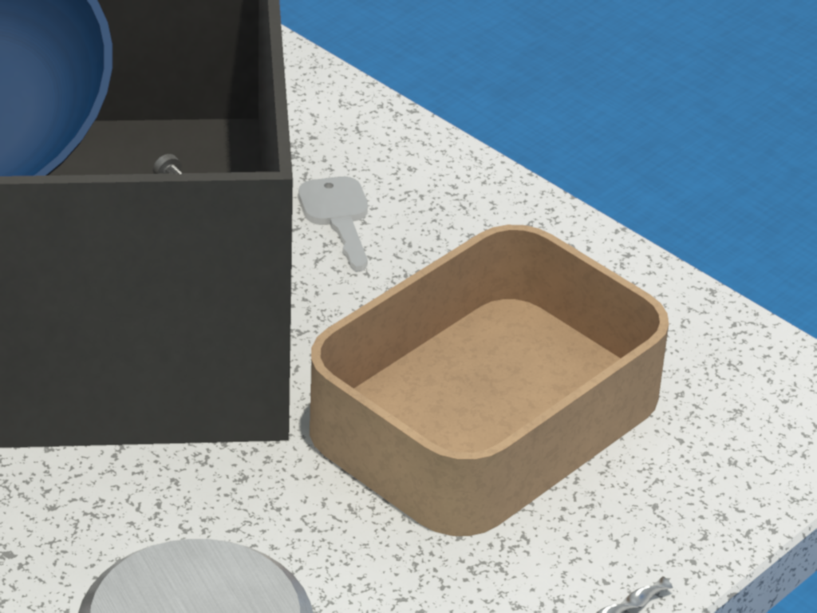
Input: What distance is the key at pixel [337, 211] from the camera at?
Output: 105.7 cm
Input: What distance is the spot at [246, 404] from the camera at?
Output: 94.5 cm
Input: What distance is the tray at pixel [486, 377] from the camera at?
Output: 98.4 cm
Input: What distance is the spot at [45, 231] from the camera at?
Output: 88.7 cm
